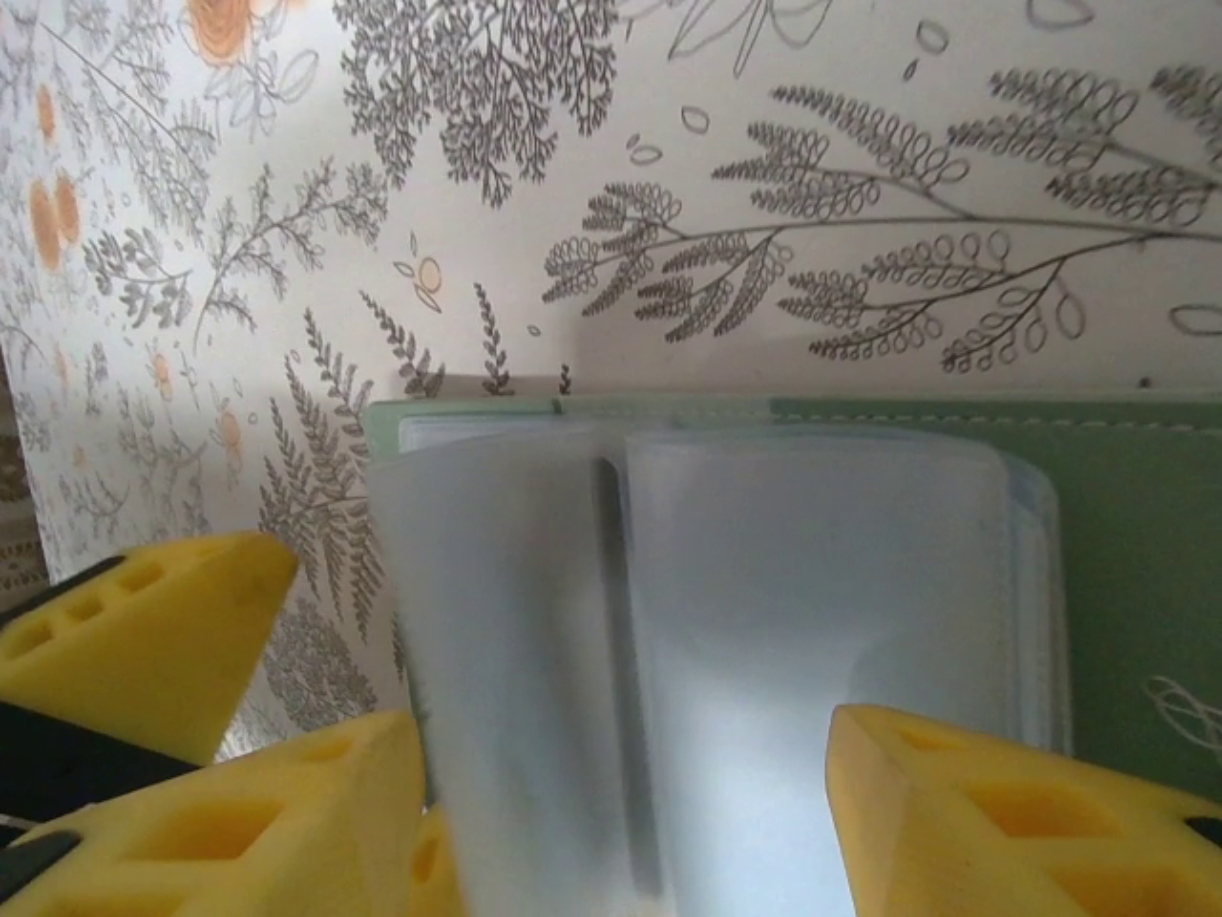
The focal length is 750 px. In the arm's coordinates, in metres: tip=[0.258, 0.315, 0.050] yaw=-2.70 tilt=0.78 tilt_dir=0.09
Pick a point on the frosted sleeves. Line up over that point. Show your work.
Frosted sleeves: at (764, 633)
Going straight down, the gripper lands at: (707, 690)
Error right in the image ≈ 0.009 m
Error up in the image ≈ 0.011 m
Image right, in the arm's axes = (cos(yaw), sin(yaw)) = (cos(-2.70), sin(-2.70)) = (-0.904, -0.427)
Image up, in the arm's axes = (-sin(yaw), cos(yaw)) = (0.427, -0.904)
Move = error right × image right + error up × image up = 0.009 × (-0.904, -0.427) + 0.011 × (0.427, -0.904) = (-0.003, -0.014) m
New position = tip + move = (0.258, 0.315) + (-0.003, -0.014) = (0.255, 0.301) m
Distance to move = √((-0.003)² + (-0.014)²) = 0.014 m
Lined up before moving (within 0.02 m)? 0.014 < 0.02, so yes
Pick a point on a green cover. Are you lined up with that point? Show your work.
Green cover: at (1148, 516)
Going straight down, the gripper lands at: (707, 690)
Error right in the image ≈ 0.046 m
Error up in the image ≈ 0.030 m
Image right, in the arm's axes = (cos(yaw), sin(yaw)) = (cos(-2.70), sin(-2.70)) = (-0.904, -0.427)
Image up, in the arm's axes = (-sin(yaw), cos(yaw)) = (0.427, -0.904)
Move = error right × image right + error up × image up = 0.046 × (-0.904, -0.427) + 0.030 × (0.427, -0.904) = (-0.029, -0.047) m
New position = tip + move = (0.258, 0.315) + (-0.029, -0.047) = (0.229, 0.268) m
Distance to move = √((-0.029)² + (-0.047)²) = 0.055 m
Lined up (within 0.02 m)? 0.055 ≥ 0.02, so no
